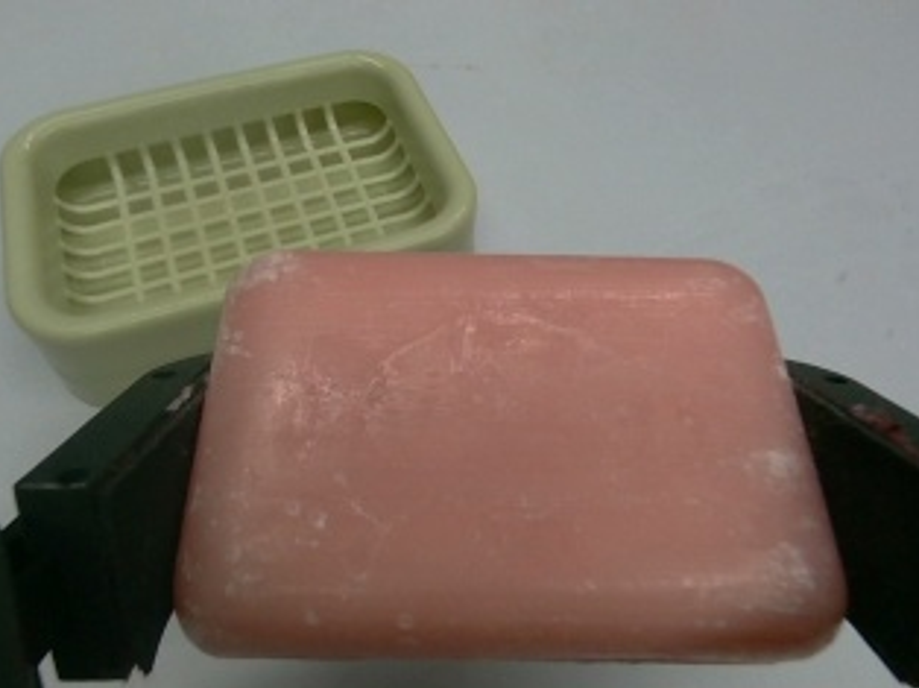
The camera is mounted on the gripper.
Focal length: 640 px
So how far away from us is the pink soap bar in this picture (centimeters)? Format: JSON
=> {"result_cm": 6.4}
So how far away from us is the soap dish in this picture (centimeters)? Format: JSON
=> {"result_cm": 19.8}
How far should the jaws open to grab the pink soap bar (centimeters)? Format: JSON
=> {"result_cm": 4.3}
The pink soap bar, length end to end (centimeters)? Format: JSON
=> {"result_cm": 6.5}
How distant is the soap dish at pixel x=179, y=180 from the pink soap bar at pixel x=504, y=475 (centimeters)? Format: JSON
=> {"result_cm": 17.2}
